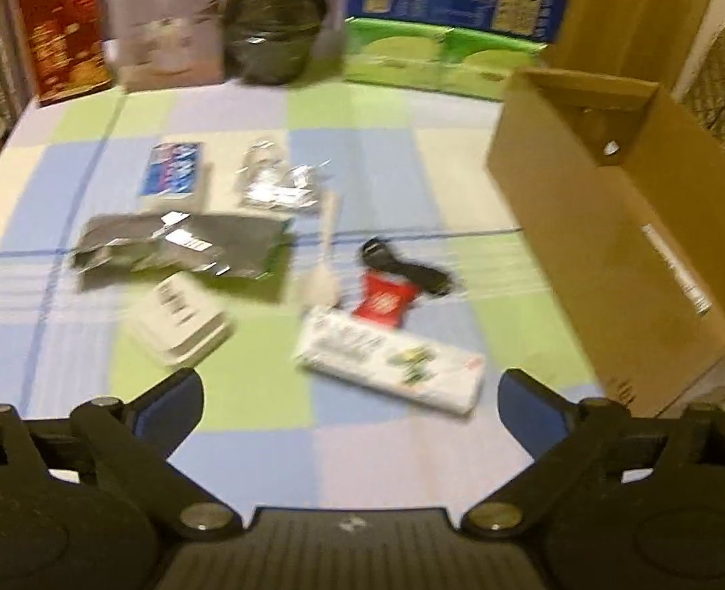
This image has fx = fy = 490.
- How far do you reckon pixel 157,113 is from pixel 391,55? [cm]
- 30.1 centimeters
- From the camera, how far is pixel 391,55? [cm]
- 57.2 centimeters
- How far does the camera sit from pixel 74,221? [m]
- 0.414 meters
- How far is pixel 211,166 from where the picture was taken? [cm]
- 48.1 centimeters
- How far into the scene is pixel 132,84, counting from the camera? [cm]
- 54.2 centimeters
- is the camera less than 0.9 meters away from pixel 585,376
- yes
